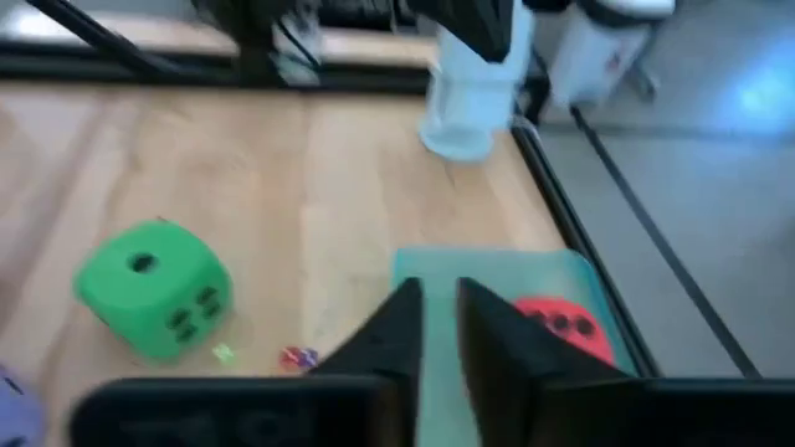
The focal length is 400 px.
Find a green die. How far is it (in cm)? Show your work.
Location: (153, 284)
Edges: (111, 240), (207, 336)
Size in the image = √((207 - 111)² + (336 - 240)²) = 136 px
True size ≈ 10.3 cm
Distance from the camera = focal length · true size / size in the image = 400 · 10.3 / 136 = 30.3 cm
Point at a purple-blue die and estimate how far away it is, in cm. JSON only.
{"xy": [20, 405], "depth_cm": 25.2}
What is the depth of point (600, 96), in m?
2.163
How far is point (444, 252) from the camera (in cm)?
38.7
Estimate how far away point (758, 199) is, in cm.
190.3
